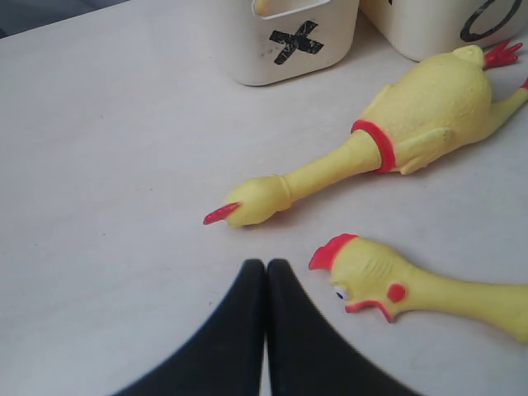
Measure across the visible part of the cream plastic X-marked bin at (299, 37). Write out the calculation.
True span ≈ 15.6 cm
Edge pixels: (210, 42), (351, 42)
Span in pixels = 351 - 210 = 141 px
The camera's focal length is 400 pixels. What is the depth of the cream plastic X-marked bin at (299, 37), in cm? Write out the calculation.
Depth = focal length × true span / span in pixels = 400 × 15.6 / 141 = 44.3 cm
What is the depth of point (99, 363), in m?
0.324
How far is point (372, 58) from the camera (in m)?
0.470
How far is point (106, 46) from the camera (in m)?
0.536
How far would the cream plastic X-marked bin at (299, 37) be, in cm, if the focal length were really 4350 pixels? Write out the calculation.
Depth = focal length × true span / span in pixels = 4350 × 15.6 / 141 = 481.3 cm
